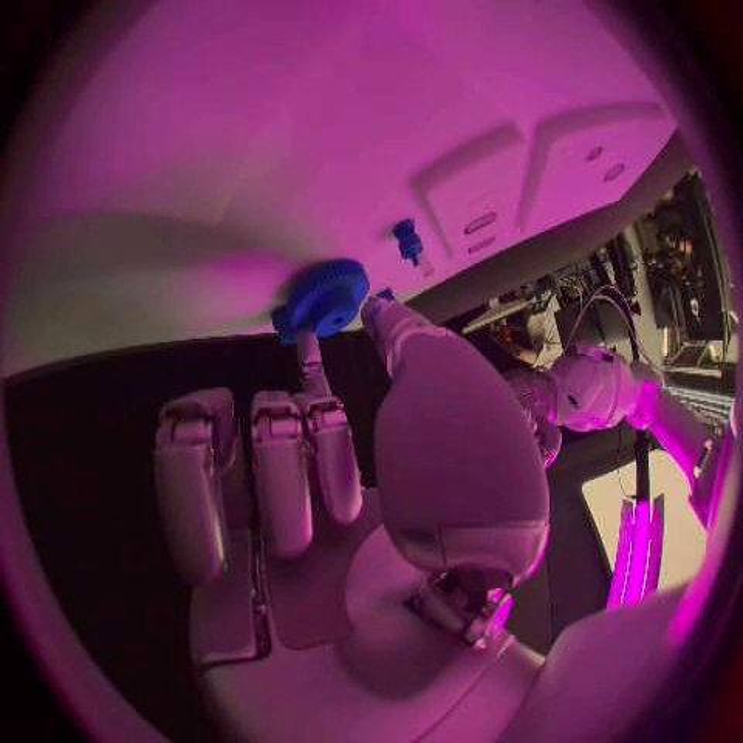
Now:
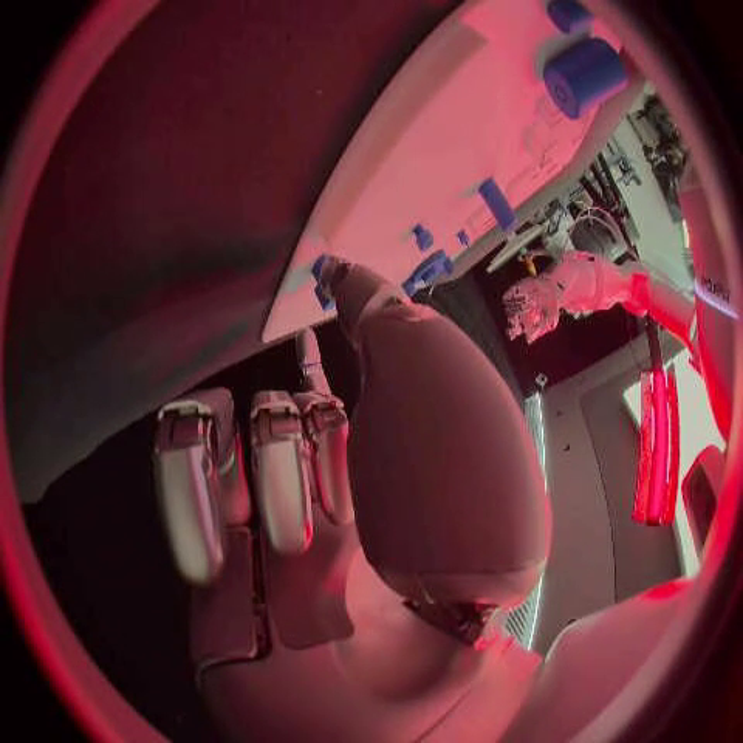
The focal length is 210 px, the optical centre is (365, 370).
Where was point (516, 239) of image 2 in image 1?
[498, 307]
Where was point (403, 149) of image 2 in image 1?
out of view
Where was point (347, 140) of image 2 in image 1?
out of view
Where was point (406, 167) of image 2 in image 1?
out of view
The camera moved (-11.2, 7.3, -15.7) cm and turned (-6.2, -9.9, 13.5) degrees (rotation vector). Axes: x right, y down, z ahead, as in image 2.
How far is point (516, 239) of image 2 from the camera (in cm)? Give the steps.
In image 1: (498, 307)
Lens distortion: too large to triangulate
Depth ≈ 125.1 cm
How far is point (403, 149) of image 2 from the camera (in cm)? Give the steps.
In image 1: out of view, so can't triangulate
Depth ≈ 6.7 cm
